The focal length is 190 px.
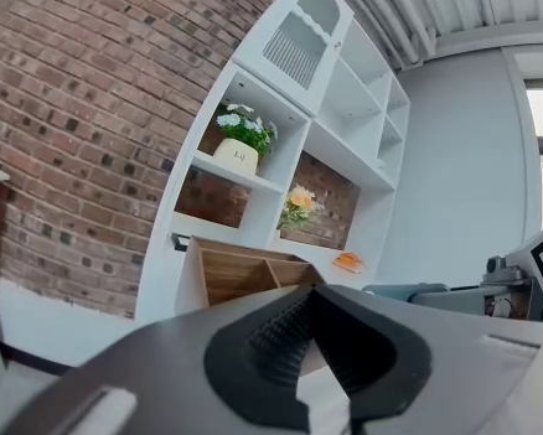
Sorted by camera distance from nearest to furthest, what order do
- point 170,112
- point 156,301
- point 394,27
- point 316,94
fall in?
point 156,301 < point 316,94 < point 170,112 < point 394,27

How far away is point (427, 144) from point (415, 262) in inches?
35.03

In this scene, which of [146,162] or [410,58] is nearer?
[146,162]

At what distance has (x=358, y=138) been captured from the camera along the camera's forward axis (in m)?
0.833

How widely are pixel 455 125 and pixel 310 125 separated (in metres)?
1.253

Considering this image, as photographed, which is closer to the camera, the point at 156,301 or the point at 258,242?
the point at 156,301

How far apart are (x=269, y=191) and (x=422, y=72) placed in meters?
1.959

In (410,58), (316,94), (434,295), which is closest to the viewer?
(434,295)

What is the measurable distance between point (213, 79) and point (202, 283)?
0.786 meters

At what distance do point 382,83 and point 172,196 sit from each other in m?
1.147

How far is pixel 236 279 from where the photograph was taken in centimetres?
25.8

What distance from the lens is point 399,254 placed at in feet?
3.555

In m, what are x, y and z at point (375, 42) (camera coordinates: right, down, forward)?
(0.842, -1.544, 1.053)

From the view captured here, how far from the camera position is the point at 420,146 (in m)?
1.065

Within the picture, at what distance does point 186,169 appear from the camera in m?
0.410

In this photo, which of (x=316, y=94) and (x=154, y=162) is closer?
(x=316, y=94)

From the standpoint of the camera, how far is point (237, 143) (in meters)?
0.494

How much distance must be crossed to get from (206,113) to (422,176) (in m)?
1.379

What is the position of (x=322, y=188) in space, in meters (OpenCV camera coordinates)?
(0.298, -0.166, 1.052)

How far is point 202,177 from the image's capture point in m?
0.719

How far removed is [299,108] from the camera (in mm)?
509

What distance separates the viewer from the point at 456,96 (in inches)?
32.34

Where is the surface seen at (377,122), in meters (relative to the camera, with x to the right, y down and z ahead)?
(0.518, -0.477, 0.756)
